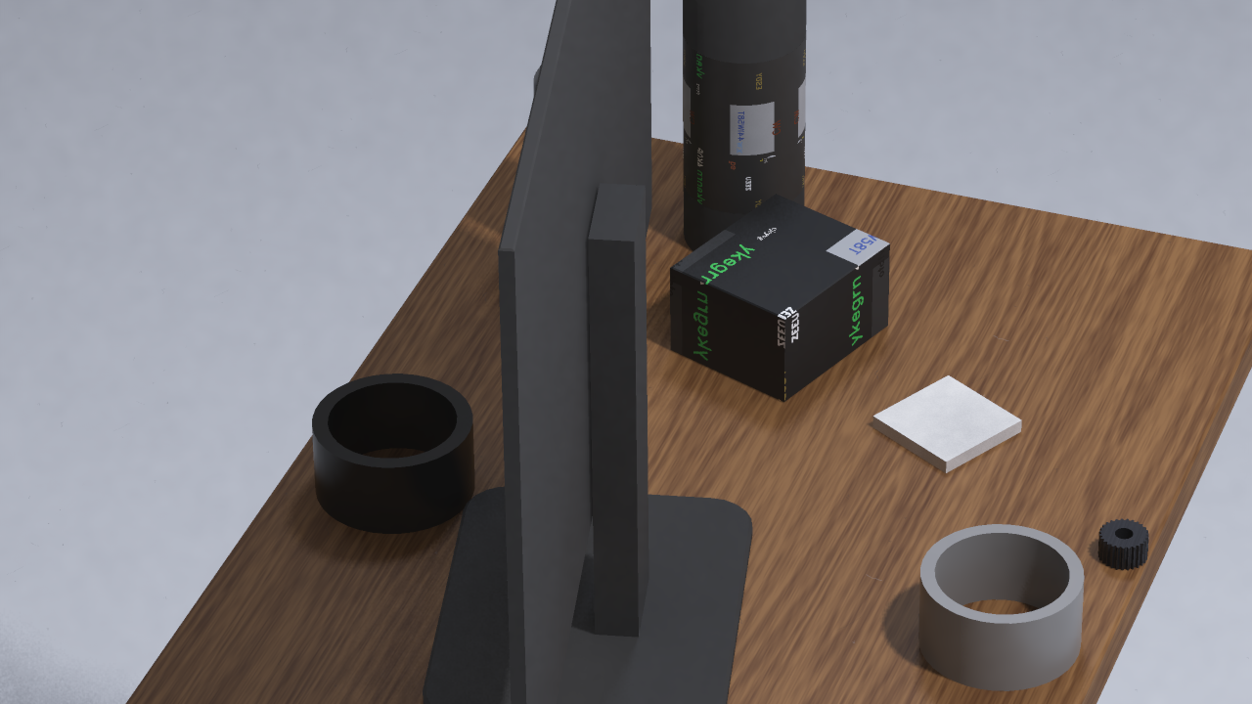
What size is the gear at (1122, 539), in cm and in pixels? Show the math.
Real size ≈ 3.0 cm
Edges: (1121, 570), (1124, 520)
Apparent size = √((1124 − 1121)² + (570 − 520)²) = 50 px
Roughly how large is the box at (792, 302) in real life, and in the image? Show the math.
Real size ≈ 12.7 cm
Edges: (685, 256), (871, 337)
Apparent size = √((871 − 685)² + (337 − 256)²) = 203 px
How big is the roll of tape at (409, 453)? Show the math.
Real size ≈ 9.3 cm
Edges: (314, 456), (473, 451)
Apparent size = √((473 − 314)² + (456 − 451)²) = 159 px
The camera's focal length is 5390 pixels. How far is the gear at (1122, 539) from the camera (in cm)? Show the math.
Depth = focal length × real size / apparent size = 5390 × 3.0 / 50 = 323.4 cm
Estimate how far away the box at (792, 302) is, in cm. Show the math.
Depth = focal length × real size / apparent size = 5390 × 12.7 / 203 = 337.2 cm
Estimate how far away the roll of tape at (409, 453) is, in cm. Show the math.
Depth = focal length × real size / apparent size = 5390 × 9.3 / 159 = 315.3 cm
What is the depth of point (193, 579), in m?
4.579
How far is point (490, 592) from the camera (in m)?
3.086
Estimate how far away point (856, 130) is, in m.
5.146
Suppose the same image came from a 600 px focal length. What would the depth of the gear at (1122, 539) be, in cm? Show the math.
Depth = focal length × real size / apparent size = 600 × 3.0 / 50 = 36.0 cm
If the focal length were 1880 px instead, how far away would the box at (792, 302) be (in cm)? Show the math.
Depth = focal length × real size / apparent size = 1880 × 12.7 / 203 = 117.6 cm
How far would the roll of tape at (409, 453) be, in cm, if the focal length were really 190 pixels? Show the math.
Depth = focal length × real size / apparent size = 190 × 9.3 / 159 = 11.1 cm
